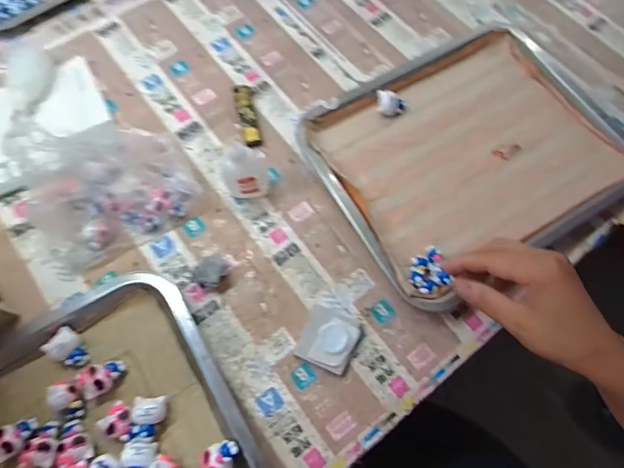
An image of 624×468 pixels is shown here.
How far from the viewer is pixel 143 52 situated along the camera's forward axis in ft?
1.85

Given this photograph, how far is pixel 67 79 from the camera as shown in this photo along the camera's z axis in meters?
0.54

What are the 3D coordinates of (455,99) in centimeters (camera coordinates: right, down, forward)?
(17.0, -15.8, 50.5)

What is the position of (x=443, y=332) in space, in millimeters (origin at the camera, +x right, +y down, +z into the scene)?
(128, 95, 414)

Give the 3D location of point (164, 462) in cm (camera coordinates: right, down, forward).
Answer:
(-11.6, 18.3, 36.4)

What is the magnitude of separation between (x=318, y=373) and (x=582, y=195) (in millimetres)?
324

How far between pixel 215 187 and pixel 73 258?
0.15 meters

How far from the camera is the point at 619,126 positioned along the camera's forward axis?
45.8 centimetres

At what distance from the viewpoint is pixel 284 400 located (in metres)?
0.40

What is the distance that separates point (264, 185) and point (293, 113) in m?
0.11

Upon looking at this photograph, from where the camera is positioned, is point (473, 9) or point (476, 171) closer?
point (476, 171)

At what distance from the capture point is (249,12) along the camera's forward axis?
58.0cm

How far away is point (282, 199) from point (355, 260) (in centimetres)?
10.5

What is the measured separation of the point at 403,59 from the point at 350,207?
217 mm

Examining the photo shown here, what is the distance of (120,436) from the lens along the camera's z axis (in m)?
0.38

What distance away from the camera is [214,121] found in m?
0.52

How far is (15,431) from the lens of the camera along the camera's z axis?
1.282 feet

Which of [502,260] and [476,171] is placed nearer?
[502,260]

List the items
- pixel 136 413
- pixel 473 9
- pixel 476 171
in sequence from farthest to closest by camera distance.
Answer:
pixel 473 9
pixel 476 171
pixel 136 413

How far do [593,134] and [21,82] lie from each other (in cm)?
63.8

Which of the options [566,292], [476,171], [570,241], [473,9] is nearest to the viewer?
[566,292]

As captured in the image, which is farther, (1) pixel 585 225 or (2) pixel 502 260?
(1) pixel 585 225

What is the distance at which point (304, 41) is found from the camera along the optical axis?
558 millimetres
